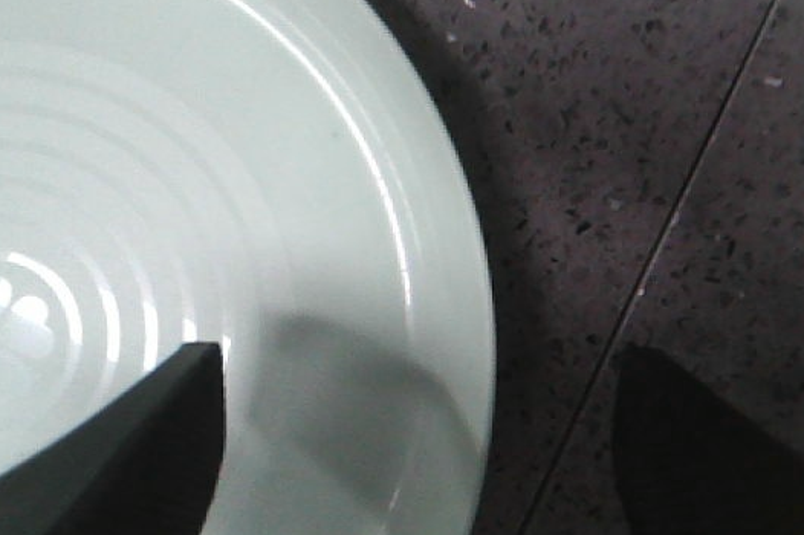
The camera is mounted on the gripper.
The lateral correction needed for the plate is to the left.
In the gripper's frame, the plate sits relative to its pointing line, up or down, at 2.8 cm up.
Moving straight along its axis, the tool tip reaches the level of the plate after 4.9 cm.
